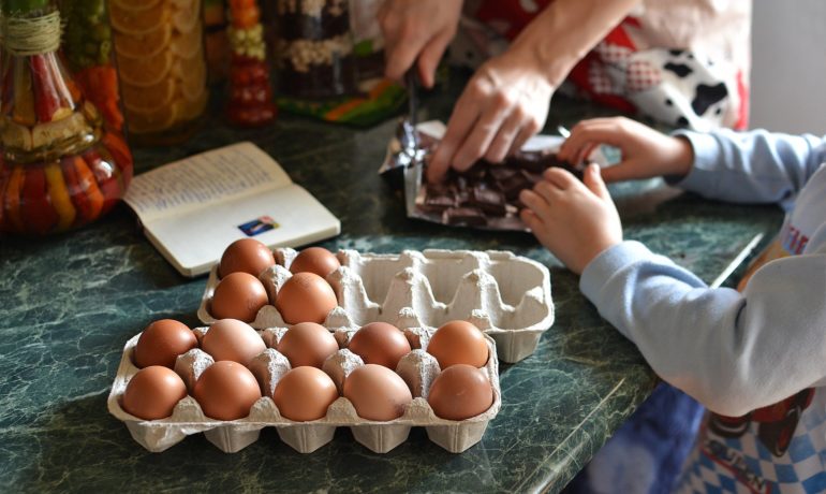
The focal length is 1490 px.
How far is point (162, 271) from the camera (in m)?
1.192
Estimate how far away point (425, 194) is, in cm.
127.0
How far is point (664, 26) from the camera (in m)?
1.388
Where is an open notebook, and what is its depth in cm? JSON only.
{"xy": [225, 206], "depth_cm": 127.2}
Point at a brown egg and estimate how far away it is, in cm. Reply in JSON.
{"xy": [377, 392], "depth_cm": 98.2}
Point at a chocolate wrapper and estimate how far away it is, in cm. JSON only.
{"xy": [475, 184], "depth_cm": 128.3}
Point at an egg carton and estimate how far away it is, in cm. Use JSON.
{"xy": [320, 427], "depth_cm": 99.2}
